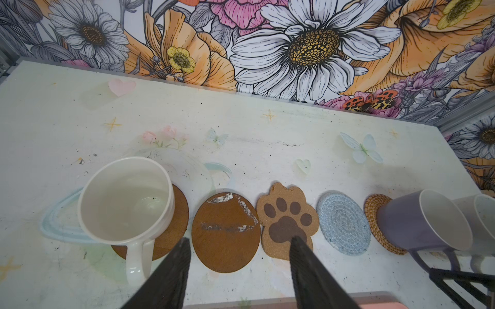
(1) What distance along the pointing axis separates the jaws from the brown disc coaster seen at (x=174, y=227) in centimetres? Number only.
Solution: 11.7
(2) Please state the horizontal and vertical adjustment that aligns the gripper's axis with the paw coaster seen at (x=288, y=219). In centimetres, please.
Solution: right: 8.1, then down: 15.2
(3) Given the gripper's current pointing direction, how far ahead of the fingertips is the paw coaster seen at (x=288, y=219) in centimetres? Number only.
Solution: 15.7
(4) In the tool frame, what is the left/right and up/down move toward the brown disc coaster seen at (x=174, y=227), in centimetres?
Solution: left: 10.0, then down: 12.4
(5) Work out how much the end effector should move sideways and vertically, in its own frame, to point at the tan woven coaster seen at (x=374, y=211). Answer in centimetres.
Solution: right: 27.1, then down: 17.7
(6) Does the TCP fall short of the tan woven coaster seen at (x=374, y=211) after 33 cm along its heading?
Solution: No
